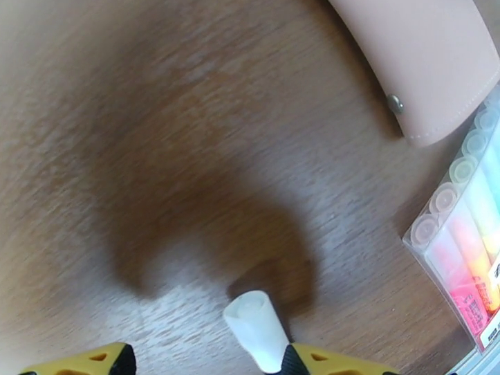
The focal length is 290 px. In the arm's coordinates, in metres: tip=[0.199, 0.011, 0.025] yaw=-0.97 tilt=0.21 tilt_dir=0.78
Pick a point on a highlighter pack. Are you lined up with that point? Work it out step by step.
Highlighter pack: at (452, 236)
Going straight down, the gripper lands at: (223, 320)
Gap right in the image: about 0.090 m
Gap up in the image: about 0.036 m
Image right, in the arm's axes = (cos(yaw), sin(yaw)) = (cos(-0.97), sin(-0.97)) = (0.565, -0.825)
Image up, in the arm's axes = (-sin(yaw), cos(yaw)) = (0.825, 0.565)
Move = gap right * image right + gap up * image up = 0.090 * (0.565, -0.825) + 0.036 * (0.825, 0.565) = (0.081, -0.054) m
Target = tip + move = (0.199, 0.011) + (0.081, -0.054) = (0.280, -0.043) m
Distance to move = sqrt(0.081^2 + (-0.054)^2) = 0.097 m
Lined up (within 0.02 m)? 0.097 >= 0.02, so no
